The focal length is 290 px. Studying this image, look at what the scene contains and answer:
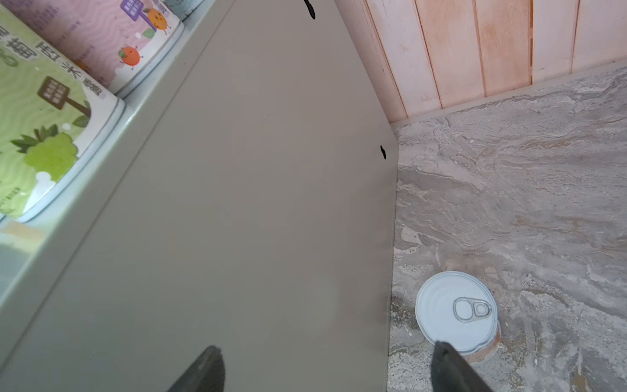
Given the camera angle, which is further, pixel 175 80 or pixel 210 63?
pixel 210 63

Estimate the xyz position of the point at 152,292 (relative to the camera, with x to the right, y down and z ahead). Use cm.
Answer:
(-7.0, 4.0, 12.9)

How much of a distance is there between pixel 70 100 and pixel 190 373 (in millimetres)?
123

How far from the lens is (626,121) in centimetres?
34.2

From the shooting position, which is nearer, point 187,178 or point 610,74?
point 187,178

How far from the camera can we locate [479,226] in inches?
14.59

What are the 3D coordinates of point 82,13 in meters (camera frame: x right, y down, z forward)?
(-0.115, -0.086, 0.148)

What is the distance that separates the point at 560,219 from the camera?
1.066ft

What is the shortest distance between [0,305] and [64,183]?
55mm

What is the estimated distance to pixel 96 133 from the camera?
13.5 centimetres

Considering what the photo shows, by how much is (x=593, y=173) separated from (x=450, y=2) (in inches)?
11.10

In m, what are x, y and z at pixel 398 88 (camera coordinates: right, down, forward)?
(0.157, -0.187, 0.532)

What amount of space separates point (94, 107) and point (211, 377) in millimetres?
126

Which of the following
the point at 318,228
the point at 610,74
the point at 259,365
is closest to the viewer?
the point at 259,365

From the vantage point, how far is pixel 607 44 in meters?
0.397

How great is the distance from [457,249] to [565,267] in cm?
10.8

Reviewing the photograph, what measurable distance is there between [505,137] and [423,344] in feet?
0.984

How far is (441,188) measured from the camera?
16.83 inches

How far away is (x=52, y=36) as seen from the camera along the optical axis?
0.487ft

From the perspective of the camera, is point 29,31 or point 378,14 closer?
point 29,31

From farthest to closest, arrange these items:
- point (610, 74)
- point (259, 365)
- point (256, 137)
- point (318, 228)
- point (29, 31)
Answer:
point (610, 74) → point (318, 228) → point (256, 137) → point (259, 365) → point (29, 31)

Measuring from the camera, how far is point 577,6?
375 millimetres

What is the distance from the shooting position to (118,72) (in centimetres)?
16.5
